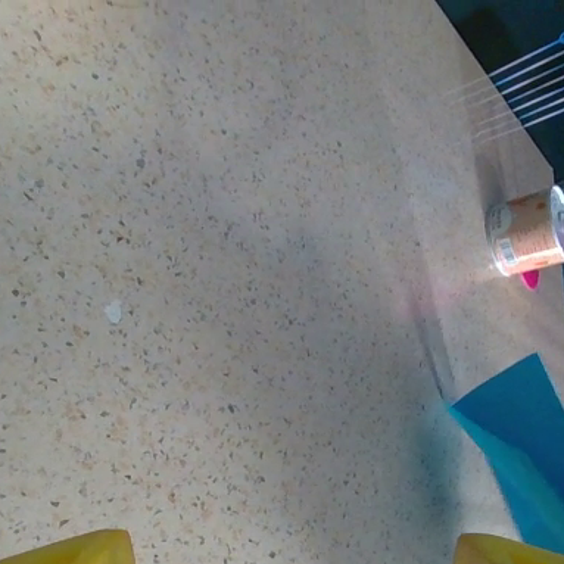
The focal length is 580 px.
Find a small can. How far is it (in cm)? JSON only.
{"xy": [530, 228], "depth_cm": 54.8}
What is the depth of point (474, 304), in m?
0.519
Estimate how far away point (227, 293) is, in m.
0.282
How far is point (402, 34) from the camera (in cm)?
49.3
